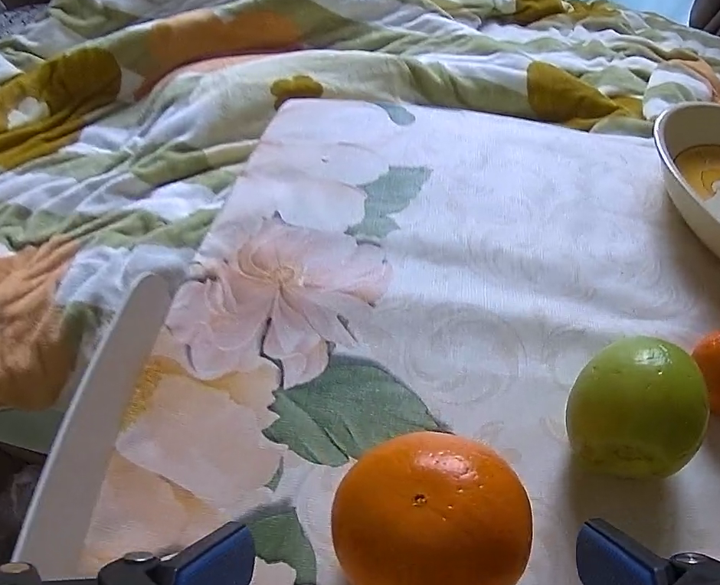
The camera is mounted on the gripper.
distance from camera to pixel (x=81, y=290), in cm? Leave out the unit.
51.7
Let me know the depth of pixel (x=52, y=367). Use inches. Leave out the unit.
19.9
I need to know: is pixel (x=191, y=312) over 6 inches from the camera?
yes
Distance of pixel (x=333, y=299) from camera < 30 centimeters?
yes
